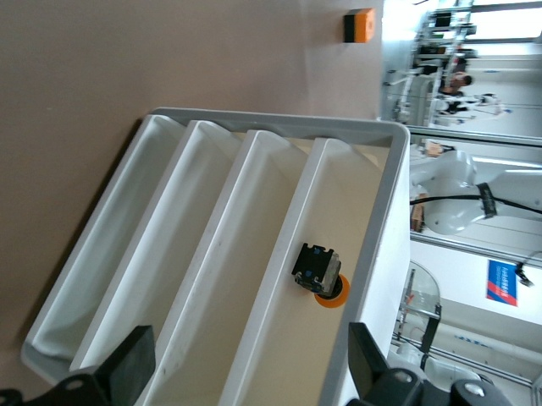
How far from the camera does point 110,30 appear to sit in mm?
321

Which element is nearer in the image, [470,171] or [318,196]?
[318,196]

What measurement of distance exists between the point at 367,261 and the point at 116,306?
0.219m

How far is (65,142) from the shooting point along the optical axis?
30.3 centimetres

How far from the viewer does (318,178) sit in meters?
0.283

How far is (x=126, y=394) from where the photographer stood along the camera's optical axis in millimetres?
122

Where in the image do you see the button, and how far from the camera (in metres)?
(320,272), 0.278 metres

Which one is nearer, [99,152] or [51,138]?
[51,138]

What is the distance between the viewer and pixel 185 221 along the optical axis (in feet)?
1.108

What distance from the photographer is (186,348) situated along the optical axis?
0.907 feet

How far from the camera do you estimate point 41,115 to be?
281 millimetres

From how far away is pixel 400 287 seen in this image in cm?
39.5

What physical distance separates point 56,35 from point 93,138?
0.091 metres

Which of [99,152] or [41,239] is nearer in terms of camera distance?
[41,239]

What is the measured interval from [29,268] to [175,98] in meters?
0.246

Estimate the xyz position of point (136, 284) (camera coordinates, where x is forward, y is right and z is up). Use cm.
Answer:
(30.3, -12.7, -7.2)

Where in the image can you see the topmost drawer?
(339, 219)

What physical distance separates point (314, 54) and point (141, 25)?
1.622ft

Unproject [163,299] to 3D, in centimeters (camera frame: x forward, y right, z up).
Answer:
(32.9, -11.1, -9.3)
